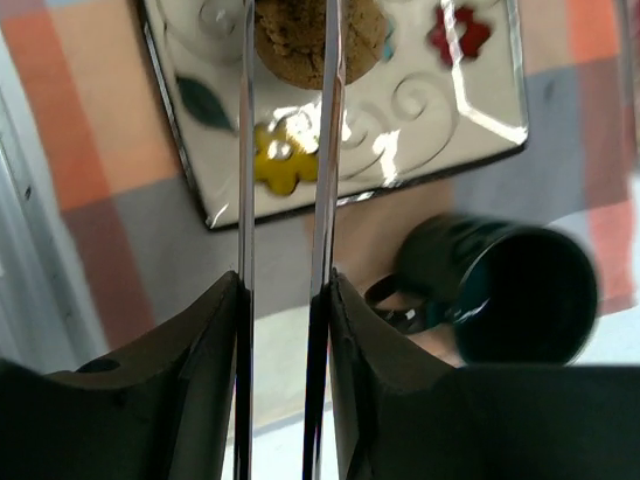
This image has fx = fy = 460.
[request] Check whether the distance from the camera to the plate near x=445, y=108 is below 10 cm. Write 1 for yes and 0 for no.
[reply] 0
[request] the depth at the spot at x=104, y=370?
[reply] 6.8 cm
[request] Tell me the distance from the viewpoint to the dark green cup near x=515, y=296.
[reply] 29.6 cm
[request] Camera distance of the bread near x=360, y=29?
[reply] 20.4 cm
